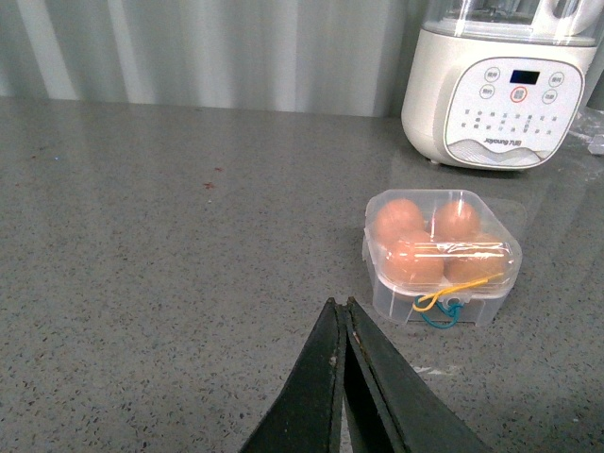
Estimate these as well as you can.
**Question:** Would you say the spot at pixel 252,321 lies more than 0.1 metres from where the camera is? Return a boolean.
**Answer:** True

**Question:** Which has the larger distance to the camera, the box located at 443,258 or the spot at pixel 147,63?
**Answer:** The spot at pixel 147,63

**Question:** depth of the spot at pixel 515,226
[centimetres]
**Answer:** About 40.5 centimetres

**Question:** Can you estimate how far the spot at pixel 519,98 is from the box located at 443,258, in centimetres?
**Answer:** About 30.2 centimetres

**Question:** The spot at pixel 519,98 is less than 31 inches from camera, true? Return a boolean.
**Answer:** True

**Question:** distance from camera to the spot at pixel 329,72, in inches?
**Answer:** About 26.9 inches

